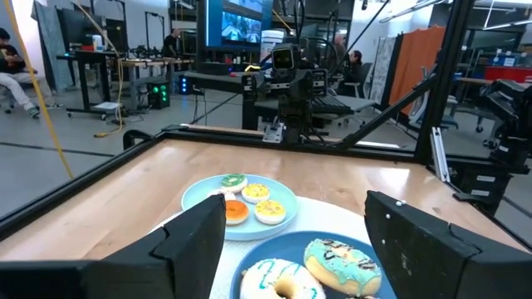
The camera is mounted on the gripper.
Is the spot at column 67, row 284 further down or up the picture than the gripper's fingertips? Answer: down
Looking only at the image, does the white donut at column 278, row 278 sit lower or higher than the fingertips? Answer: lower
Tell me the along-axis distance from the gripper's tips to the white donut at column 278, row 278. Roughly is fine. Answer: 109 millimeters
